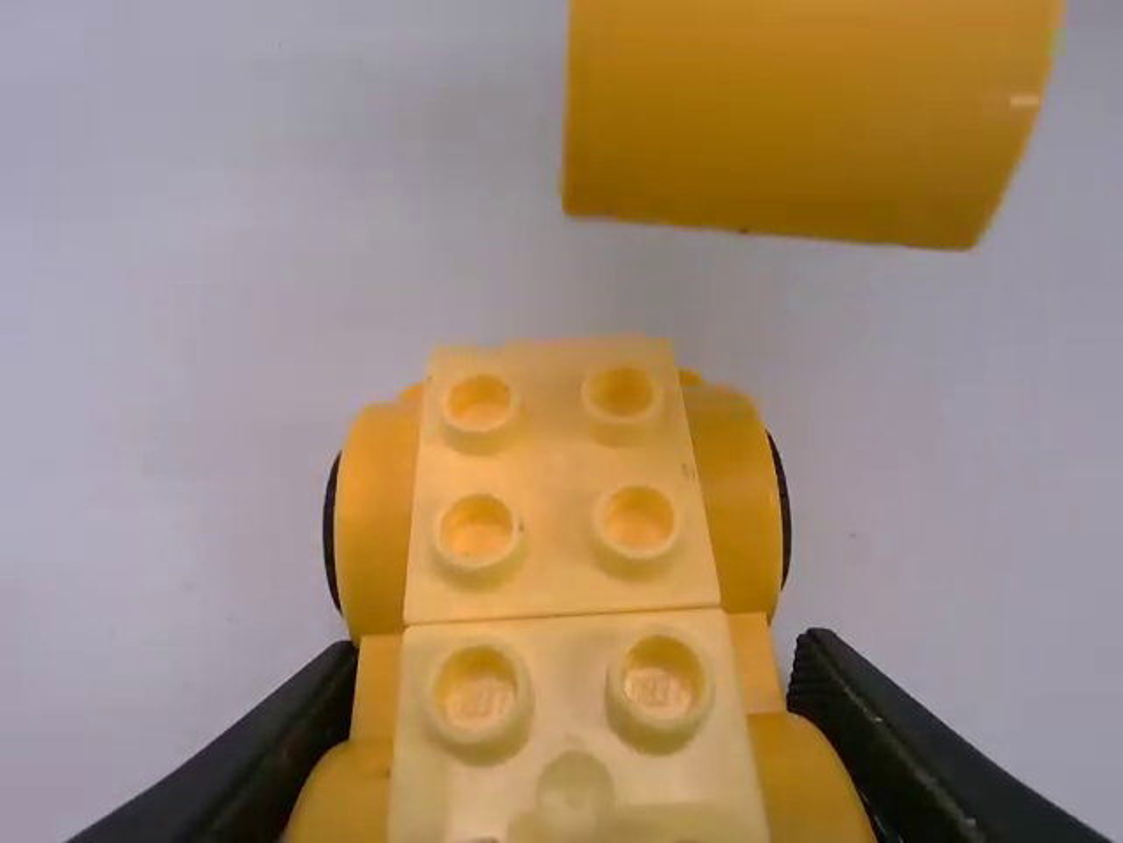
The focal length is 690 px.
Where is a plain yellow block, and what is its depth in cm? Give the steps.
Pixel: (790, 115)
Edges: (565, 124), (1032, 124)
Apparent size = 1032 − 565 = 467 px
Real size ≈ 3.2 cm
Depth = focal length × real size ÷ apparent size = 690 × 3.2 ÷ 467 = 4.7 cm
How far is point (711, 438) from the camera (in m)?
0.08
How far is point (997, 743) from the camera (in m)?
0.10
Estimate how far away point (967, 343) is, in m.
0.14
